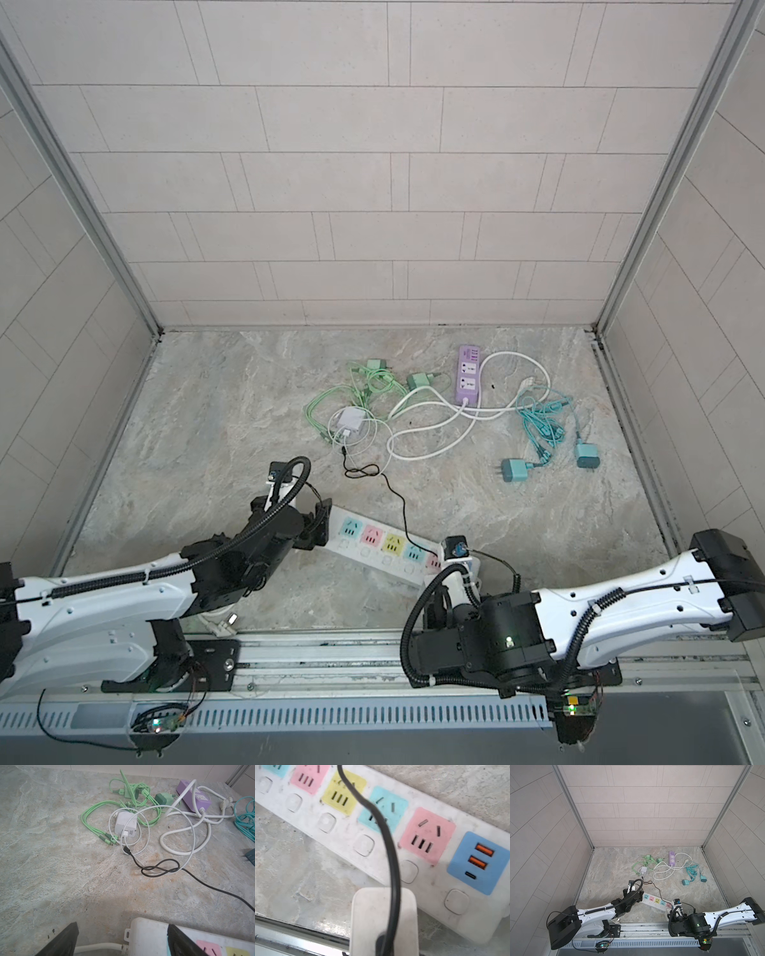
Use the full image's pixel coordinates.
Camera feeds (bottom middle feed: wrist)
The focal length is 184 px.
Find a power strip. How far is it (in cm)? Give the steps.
Location: (344, 831)
Endpoints: (356, 867), (396, 780)
Span in the image = √((396 - 356)² + (867 - 780)²) = 96 px
True span ≈ 7.7 cm
Distance = focal length × true span / span in the image = 184 × 7.7 / 96 = 14.8 cm
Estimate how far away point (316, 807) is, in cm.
17.1
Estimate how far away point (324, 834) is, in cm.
16.6
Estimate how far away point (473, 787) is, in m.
0.171
